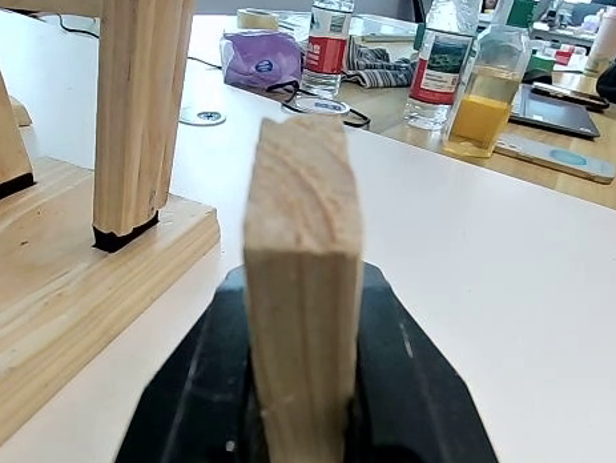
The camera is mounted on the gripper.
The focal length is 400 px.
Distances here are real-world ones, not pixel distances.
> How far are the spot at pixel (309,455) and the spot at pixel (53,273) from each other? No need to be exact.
7 in
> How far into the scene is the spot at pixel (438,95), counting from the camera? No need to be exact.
23 in
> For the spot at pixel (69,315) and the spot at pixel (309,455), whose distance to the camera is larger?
The spot at pixel (69,315)
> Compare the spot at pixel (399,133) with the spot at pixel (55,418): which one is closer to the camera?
The spot at pixel (55,418)
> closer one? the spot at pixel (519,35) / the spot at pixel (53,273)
The spot at pixel (53,273)
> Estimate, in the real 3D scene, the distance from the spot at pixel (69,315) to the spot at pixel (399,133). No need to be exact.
20 in
